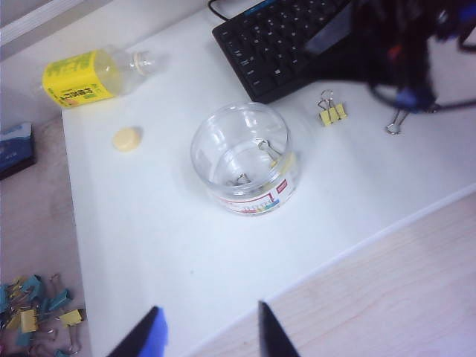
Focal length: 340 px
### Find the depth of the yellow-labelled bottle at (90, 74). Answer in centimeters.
Somewhere near 46.2 centimeters.

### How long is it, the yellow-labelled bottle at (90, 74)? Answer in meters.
About 0.176 meters.

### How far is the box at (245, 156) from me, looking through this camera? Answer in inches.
It's about 15.4 inches away.

